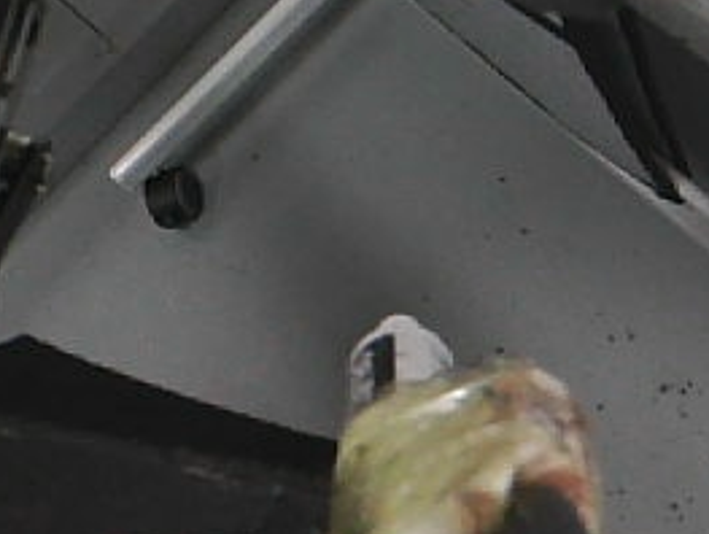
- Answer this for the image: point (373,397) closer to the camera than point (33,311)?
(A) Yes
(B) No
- A
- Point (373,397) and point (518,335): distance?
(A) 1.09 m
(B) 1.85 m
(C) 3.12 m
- A
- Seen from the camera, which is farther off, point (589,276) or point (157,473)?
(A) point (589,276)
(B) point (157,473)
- A
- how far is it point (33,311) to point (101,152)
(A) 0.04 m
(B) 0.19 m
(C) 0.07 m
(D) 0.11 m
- B
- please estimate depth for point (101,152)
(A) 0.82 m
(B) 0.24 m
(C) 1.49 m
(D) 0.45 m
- C
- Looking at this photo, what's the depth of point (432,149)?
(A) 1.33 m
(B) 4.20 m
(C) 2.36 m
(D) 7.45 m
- A
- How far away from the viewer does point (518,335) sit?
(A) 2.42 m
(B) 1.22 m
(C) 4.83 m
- B
